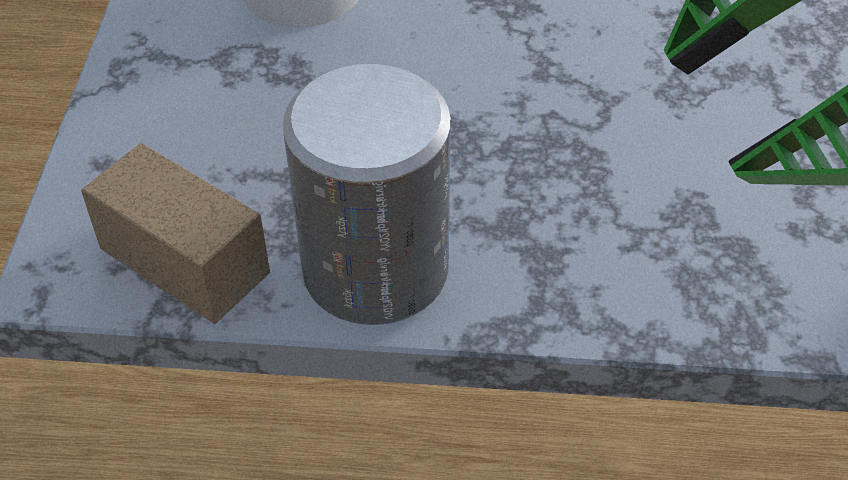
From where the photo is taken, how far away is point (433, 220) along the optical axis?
0.549 m

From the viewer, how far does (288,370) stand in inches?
23.72

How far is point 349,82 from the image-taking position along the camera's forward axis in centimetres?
54.3

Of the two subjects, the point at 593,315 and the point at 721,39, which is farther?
the point at 593,315

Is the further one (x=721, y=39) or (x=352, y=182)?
(x=352, y=182)

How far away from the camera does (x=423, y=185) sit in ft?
1.720

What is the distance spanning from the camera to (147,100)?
27.42 inches

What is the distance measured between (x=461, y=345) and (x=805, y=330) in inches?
6.61

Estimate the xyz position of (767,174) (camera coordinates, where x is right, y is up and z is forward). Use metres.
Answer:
(0.082, 0.016, 0.288)

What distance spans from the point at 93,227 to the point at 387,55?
0.210m

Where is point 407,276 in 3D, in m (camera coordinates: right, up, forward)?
(-0.008, -0.017, 0.564)

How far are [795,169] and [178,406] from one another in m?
1.429

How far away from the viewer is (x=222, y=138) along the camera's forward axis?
676 millimetres

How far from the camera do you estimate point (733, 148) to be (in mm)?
668

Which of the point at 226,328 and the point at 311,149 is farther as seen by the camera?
the point at 226,328

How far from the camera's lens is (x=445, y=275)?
0.598 m

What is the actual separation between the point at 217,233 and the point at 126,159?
0.232 ft
